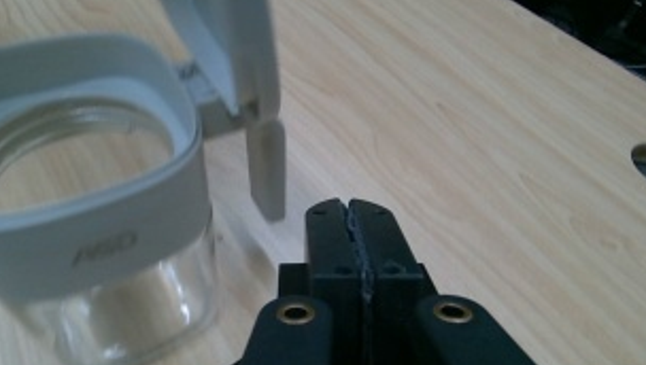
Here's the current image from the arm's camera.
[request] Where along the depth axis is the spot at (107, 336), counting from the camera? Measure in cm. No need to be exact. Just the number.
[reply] 19
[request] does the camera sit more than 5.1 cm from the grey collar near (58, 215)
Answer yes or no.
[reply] Yes.
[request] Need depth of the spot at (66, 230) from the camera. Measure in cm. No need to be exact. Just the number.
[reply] 11
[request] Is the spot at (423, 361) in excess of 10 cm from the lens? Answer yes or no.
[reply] No.
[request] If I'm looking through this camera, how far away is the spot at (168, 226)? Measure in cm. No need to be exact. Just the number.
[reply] 13
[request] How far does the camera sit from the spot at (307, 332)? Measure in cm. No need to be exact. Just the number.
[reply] 7
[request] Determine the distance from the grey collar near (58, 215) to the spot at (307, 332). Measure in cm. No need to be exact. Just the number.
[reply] 7
